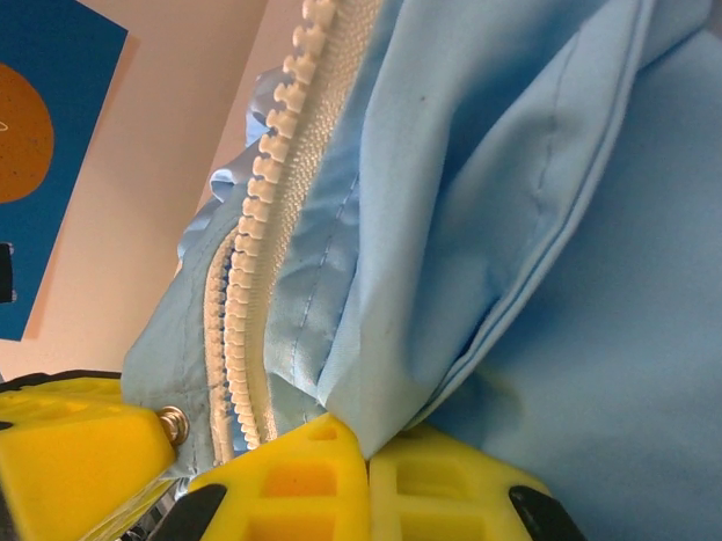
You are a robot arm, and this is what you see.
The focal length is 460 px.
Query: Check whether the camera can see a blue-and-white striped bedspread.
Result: no
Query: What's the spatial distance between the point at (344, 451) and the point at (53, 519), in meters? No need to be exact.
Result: 0.08 metres
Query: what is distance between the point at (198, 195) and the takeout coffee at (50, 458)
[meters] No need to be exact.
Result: not found
